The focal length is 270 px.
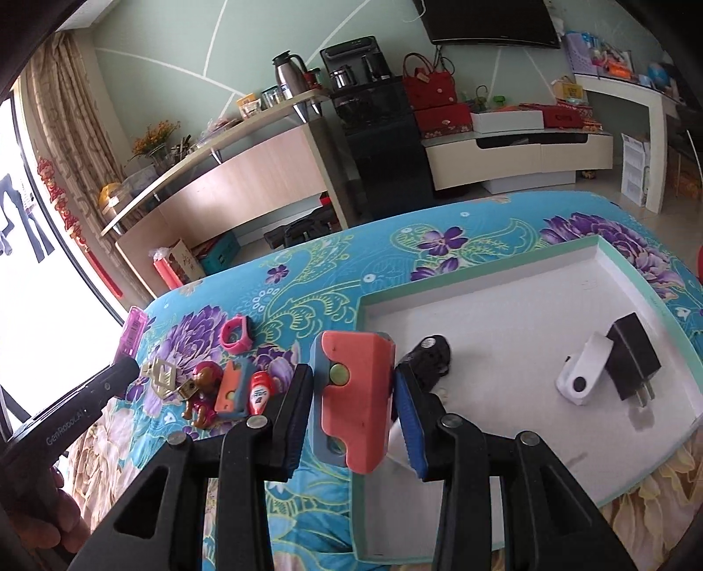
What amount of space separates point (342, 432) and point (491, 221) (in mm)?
337

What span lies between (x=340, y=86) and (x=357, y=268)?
1.130 metres

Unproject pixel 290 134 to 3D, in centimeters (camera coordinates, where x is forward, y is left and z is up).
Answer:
(115.6, 30.3, 85.3)

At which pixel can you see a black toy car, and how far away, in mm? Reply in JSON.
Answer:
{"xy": [429, 354], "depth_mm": 191}

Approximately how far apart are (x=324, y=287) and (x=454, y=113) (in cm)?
132.2

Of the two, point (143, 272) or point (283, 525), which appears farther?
point (143, 272)

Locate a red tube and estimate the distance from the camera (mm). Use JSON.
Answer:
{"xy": [260, 392], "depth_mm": 237}

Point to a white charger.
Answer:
(582, 376)

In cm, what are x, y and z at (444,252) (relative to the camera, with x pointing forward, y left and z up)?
(31.5, -11.6, 6.2)

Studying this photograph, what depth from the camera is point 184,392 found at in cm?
23.5

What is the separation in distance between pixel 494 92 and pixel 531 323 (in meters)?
1.666

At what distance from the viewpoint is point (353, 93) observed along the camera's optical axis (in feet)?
2.882

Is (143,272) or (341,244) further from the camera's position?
(143,272)

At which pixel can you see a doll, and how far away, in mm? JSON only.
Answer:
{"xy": [202, 387], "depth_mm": 250}

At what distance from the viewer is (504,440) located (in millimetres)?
69

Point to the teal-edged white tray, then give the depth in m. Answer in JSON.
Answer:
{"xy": [483, 281], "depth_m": 0.247}

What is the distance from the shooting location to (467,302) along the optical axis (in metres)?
0.248

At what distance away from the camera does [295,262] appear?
1.353 ft

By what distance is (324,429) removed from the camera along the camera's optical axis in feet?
0.377

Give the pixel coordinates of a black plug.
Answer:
[633, 363]

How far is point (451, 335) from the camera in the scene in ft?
0.752

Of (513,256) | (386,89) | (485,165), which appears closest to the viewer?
(513,256)

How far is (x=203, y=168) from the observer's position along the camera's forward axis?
1.414 meters
